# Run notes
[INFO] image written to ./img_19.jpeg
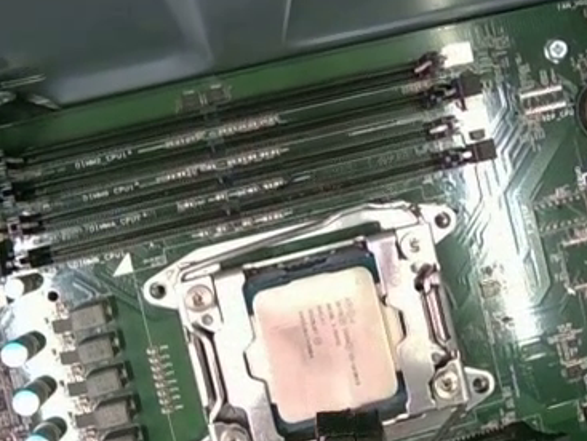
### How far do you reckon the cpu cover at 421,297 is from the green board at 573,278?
Roughly 5.5 cm.

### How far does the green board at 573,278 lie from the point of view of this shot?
Roughly 21.1 cm.

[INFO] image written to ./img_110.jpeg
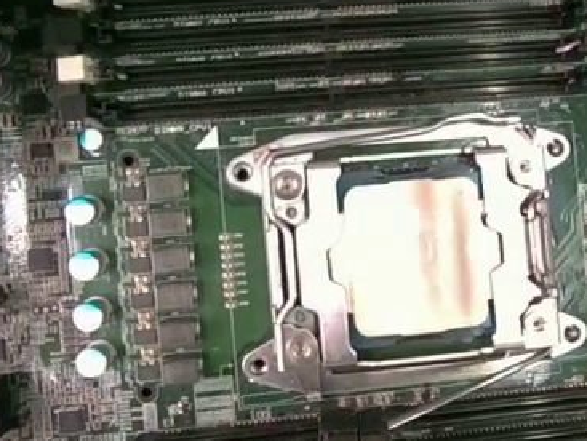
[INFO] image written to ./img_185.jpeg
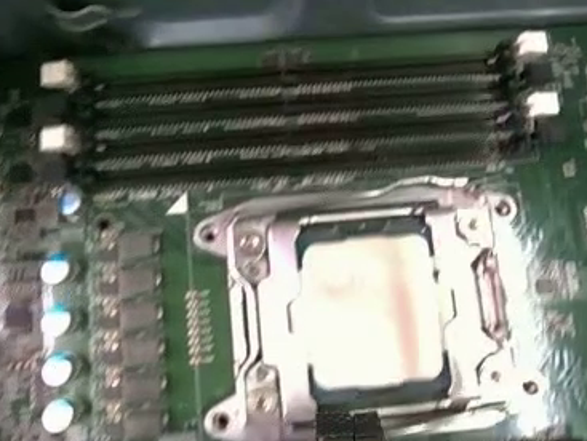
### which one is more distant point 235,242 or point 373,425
Farther: point 235,242

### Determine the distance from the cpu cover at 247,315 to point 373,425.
~5.7 cm

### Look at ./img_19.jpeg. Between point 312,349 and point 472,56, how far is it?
My estimate is 10.2 cm.

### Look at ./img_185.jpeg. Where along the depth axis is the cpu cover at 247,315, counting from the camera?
Approximately 19.1 cm.

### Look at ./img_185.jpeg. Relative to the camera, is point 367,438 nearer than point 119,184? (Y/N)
Y

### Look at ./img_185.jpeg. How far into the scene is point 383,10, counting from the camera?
20.0 cm.

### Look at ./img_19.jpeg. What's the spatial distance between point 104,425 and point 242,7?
About 13.0 cm.

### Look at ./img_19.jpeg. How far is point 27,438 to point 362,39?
Approximately 16.0 cm.

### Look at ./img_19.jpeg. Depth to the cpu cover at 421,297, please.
20.2 cm or so.

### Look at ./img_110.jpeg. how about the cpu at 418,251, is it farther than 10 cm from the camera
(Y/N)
Y

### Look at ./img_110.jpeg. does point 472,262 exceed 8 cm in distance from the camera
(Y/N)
Y

